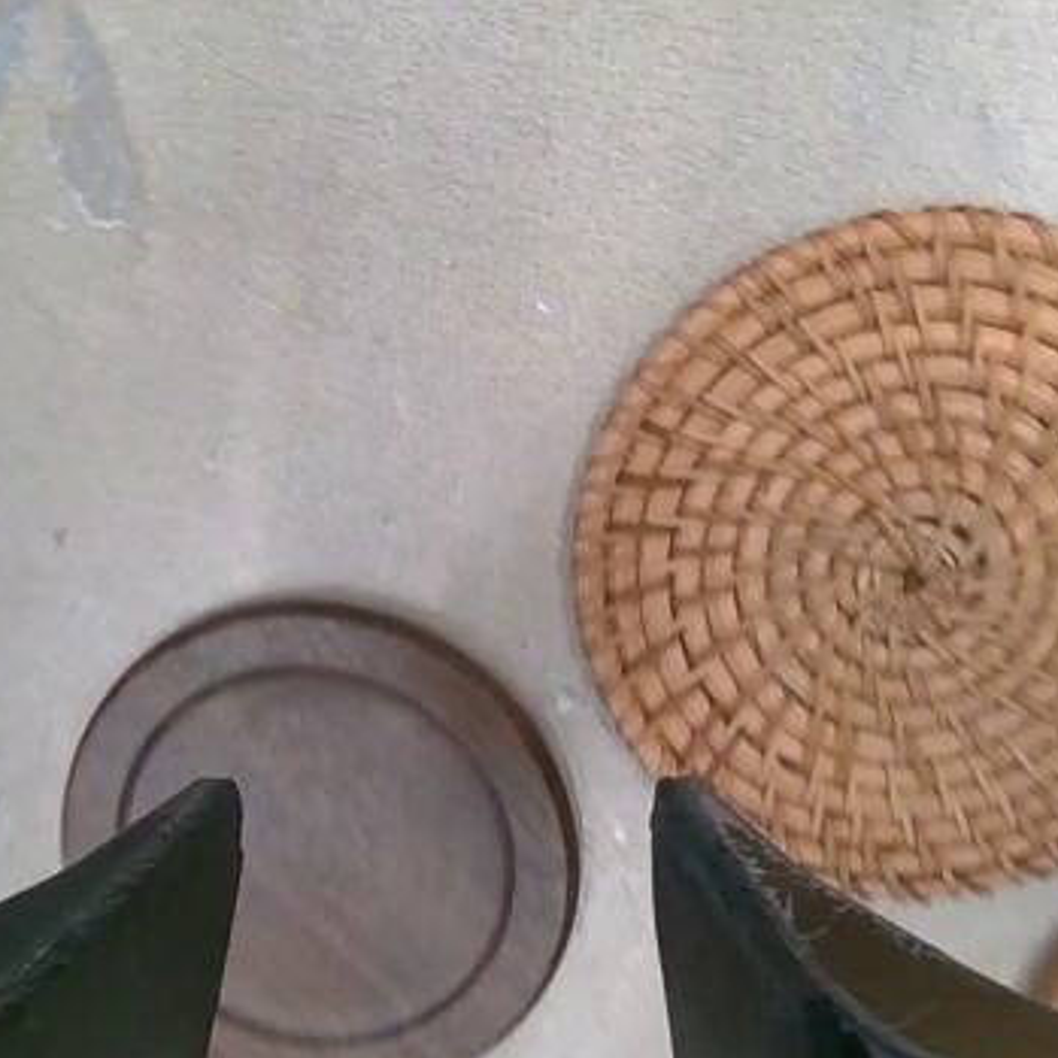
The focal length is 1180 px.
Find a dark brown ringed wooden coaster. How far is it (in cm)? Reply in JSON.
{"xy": [331, 844], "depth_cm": 20.2}
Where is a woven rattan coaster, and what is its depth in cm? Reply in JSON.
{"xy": [935, 547], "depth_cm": 18.0}
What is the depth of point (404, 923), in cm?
20.5
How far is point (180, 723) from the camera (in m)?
0.20
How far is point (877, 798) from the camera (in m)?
0.19
